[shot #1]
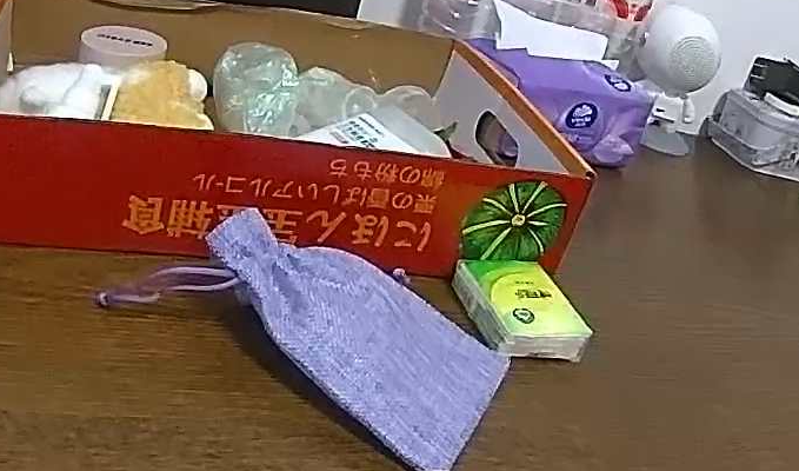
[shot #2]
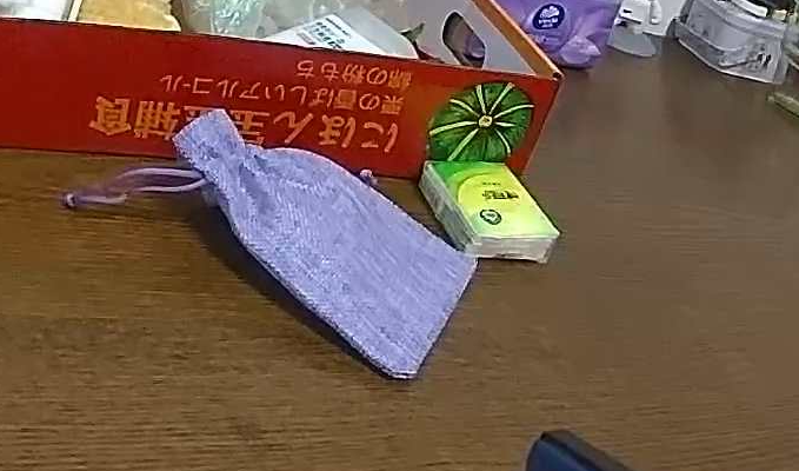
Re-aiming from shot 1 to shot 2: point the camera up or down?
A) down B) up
A
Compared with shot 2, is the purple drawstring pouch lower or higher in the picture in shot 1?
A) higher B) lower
B
